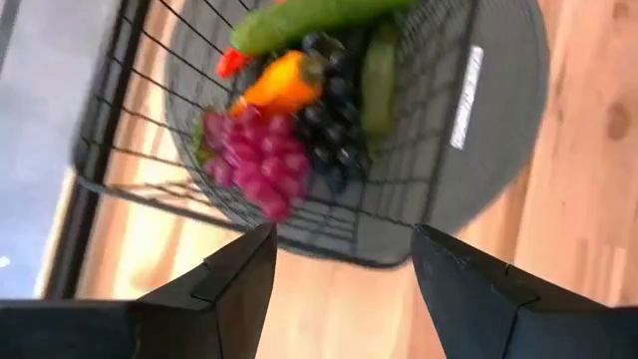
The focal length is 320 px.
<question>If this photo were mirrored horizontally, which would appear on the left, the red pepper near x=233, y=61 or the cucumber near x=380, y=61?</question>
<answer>the cucumber</answer>
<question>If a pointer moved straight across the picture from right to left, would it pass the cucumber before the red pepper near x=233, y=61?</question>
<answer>yes</answer>
